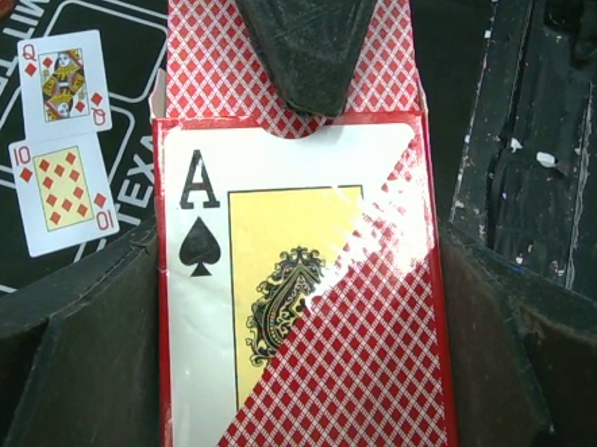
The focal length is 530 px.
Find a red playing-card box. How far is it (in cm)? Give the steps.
Position in the image: (314, 422)
Endpoints: (159, 231), (435, 223)
Apparent size = sqrt((435 - 159)^2 + (231 - 223)^2) = 276 px
Physical size: about 6.2 cm
Distance from the camera = focal length * physical size / apparent size = 530 * 6.2 / 276 = 11.9 cm
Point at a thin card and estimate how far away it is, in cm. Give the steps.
Position in the image: (61, 181)
Endpoints: (53, 141), (75, 244)
Apparent size = sqrt((75 - 53)^2 + (244 - 141)^2) = 105 px
Physical size: about 8.0 cm
Distance from the camera = focal length * physical size / apparent size = 530 * 8.0 / 105 = 40.4 cm
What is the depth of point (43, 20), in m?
0.423
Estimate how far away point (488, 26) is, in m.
0.477
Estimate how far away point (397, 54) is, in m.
0.135
